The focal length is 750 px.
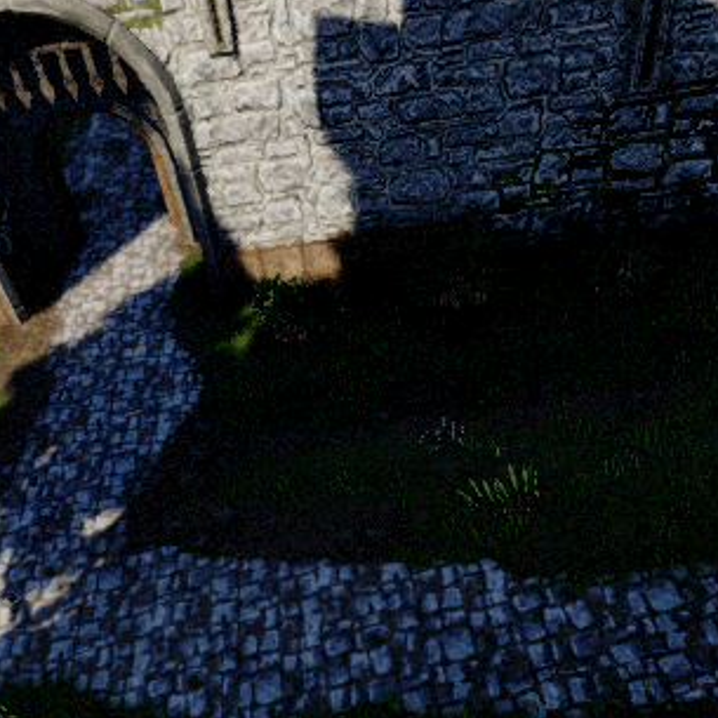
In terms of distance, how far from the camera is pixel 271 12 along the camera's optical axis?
15517mm

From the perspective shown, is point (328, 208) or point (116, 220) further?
point (116, 220)

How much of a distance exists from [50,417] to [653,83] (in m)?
14.5

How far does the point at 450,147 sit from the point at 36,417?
1072 cm

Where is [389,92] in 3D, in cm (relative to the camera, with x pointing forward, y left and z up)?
(1672, -61, 523)

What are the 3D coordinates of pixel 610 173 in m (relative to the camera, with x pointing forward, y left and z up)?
(18.45, -5.78, 4.05)

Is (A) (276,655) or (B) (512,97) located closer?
(A) (276,655)

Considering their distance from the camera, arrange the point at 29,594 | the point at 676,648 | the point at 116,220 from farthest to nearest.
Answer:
the point at 116,220
the point at 29,594
the point at 676,648

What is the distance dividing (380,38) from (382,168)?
2585mm

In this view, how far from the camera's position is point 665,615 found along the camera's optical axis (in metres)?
9.52

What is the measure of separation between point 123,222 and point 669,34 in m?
14.1

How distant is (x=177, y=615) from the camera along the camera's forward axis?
11.6 meters

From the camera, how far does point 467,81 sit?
16.8 m

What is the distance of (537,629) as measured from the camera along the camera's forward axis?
988 cm

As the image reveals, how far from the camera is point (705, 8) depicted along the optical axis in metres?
16.5

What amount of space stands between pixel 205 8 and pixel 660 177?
1065 cm

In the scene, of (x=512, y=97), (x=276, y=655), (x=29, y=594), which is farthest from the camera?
(x=512, y=97)

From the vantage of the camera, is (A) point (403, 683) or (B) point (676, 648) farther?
(A) point (403, 683)

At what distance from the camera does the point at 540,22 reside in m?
16.3

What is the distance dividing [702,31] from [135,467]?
14387 mm

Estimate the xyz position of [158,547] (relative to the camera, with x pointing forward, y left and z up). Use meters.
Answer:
(13.00, 3.57, -3.41)

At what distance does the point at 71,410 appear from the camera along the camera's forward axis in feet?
53.0

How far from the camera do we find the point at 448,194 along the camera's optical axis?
719 inches
